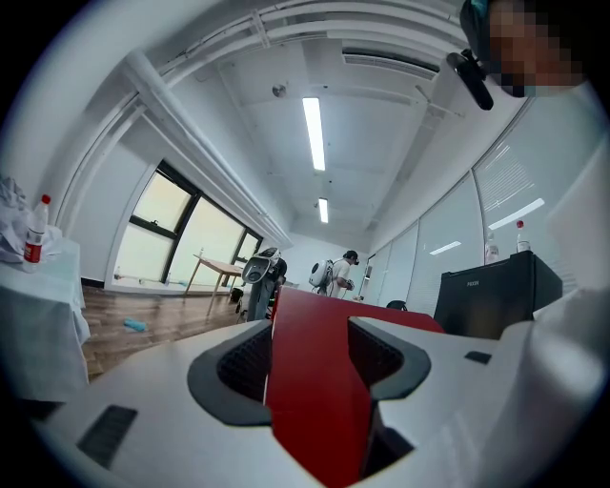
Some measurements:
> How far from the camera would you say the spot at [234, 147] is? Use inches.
78.4
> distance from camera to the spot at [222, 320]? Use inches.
72.2
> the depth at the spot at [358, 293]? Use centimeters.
435.9
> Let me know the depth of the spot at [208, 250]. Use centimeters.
266.5
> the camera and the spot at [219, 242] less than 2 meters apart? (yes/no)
No
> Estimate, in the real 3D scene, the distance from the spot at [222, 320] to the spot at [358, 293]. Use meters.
3.882
